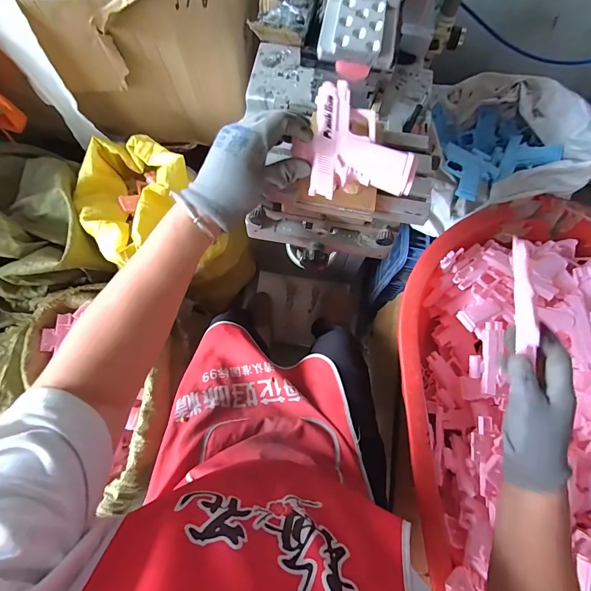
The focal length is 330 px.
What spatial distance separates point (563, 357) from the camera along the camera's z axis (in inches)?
13.58

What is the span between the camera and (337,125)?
346 mm

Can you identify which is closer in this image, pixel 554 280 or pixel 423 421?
pixel 423 421

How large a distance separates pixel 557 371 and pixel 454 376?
0.368 metres

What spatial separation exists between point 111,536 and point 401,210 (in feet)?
1.329

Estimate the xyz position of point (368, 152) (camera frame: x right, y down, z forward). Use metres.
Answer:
(0.075, -0.147, 0.338)

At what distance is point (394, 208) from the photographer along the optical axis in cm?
38.3

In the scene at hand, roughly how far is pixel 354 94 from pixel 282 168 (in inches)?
10.07

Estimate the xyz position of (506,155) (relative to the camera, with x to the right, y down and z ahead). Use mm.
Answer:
(475, -316, 738)

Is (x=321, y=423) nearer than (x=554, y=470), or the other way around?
(x=554, y=470)

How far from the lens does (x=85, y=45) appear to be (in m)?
0.606

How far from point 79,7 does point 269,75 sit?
34.3 centimetres

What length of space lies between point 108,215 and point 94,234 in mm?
57

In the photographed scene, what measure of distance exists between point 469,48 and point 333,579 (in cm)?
131.9

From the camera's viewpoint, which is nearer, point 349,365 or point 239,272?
point 349,365

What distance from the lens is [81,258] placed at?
685mm

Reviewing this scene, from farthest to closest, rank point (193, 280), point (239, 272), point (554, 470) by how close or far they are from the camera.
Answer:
1. point (239, 272)
2. point (193, 280)
3. point (554, 470)

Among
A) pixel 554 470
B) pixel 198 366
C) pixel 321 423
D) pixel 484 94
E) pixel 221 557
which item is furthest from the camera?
pixel 484 94

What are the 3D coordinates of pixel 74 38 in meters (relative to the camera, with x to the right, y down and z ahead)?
(-0.399, -0.463, 0.591)

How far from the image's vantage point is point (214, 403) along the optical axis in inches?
22.50

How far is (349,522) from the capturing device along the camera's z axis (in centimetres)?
29.6

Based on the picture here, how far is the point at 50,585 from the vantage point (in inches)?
7.04

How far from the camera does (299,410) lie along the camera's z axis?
58.6 cm
